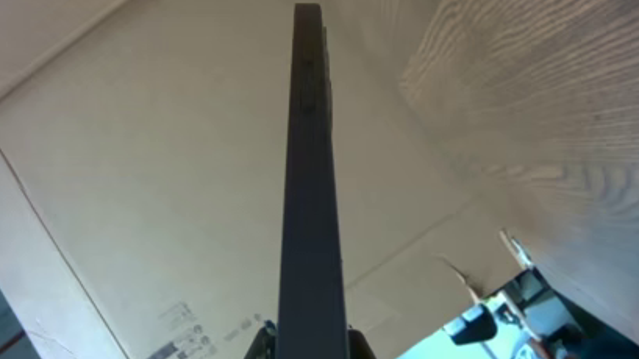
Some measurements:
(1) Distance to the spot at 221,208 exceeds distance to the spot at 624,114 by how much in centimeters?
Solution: 63 cm
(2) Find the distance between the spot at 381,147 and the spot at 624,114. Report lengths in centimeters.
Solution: 63 cm
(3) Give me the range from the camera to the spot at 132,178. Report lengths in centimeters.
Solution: 90 cm
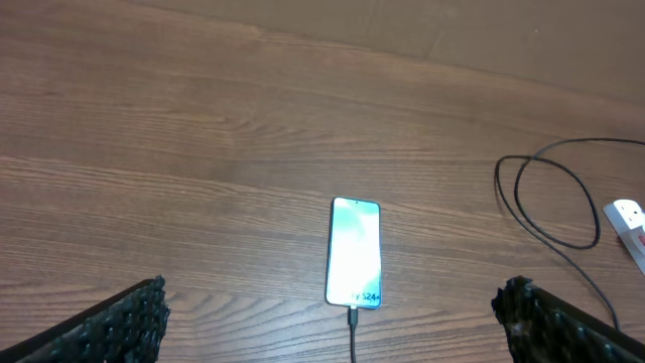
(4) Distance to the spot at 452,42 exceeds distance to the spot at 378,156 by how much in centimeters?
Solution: 13 cm
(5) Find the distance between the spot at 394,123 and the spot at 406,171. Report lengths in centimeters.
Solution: 11 cm
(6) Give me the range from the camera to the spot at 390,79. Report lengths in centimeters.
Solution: 68 cm
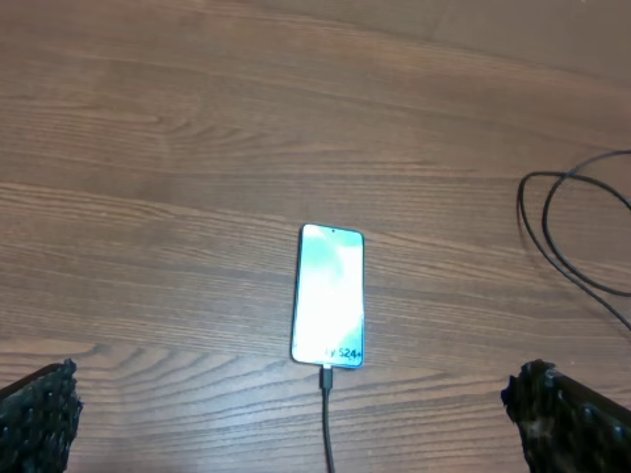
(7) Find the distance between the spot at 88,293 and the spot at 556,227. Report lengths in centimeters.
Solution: 60 cm
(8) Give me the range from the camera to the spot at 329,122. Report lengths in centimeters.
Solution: 59 cm
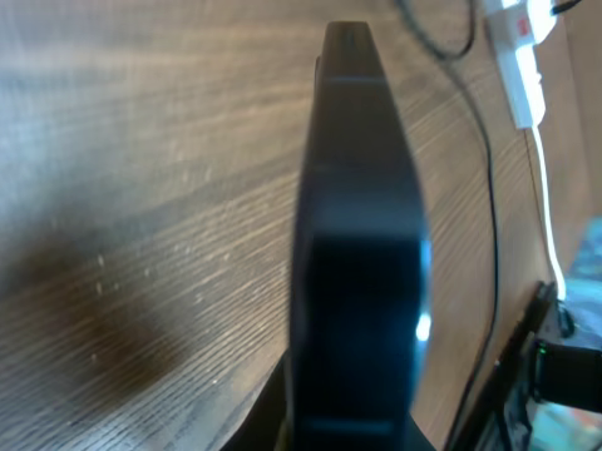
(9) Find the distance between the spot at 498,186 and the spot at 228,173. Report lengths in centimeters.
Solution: 36 cm
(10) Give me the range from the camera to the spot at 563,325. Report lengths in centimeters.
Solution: 52 cm
